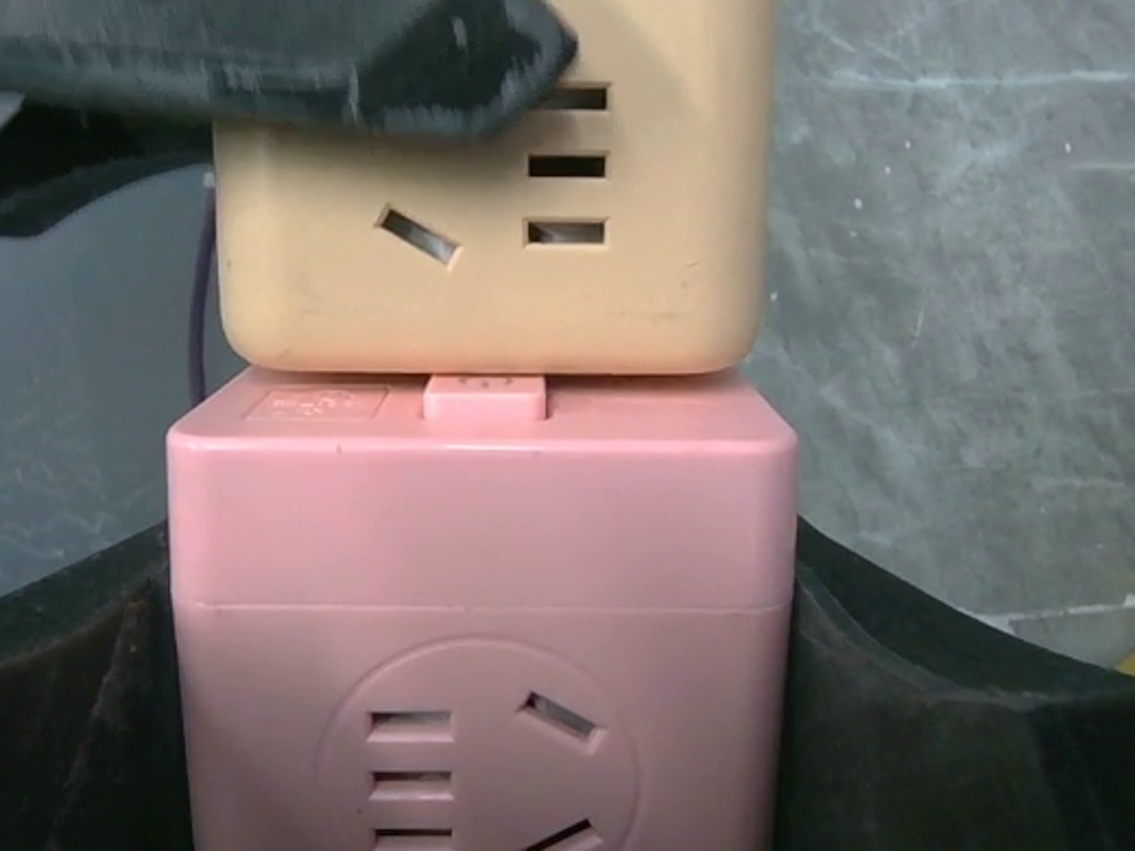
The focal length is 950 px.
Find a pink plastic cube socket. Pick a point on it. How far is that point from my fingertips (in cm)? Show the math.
Where the fingertips would meet: at (504, 470), depth ≈ 14.9 cm
Pink plastic cube socket: at (481, 553), depth ≈ 8.4 cm
Ahead = object depth − fingertip depth = 8.4 − 14.9 = -6.5 cm
Right of the fingertips ≈ 0.0 cm
Down from the fingertips ≈ -0.1 cm
Total distance = √(ahead² + right² + down²) = √((-6.5)² + 0.0² + (-0.1)²) = 6.5 cm
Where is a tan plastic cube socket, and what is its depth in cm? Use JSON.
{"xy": [546, 252], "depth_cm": 9.0}
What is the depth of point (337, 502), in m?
0.084
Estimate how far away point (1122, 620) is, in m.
0.299
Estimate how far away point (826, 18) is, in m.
0.348
